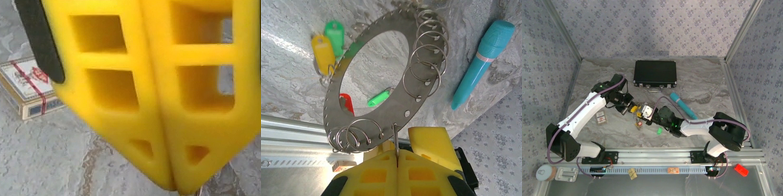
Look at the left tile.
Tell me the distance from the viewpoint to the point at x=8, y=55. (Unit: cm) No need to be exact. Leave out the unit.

40

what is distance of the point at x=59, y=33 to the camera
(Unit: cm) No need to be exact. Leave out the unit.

7

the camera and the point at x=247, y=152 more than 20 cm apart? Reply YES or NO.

YES

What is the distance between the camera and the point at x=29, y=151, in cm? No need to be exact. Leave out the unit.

31

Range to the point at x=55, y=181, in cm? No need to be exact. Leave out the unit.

29

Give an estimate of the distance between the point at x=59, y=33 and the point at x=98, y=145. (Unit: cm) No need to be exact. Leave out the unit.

26

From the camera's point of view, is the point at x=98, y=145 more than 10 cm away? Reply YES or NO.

YES

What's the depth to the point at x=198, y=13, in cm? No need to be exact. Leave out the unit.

6

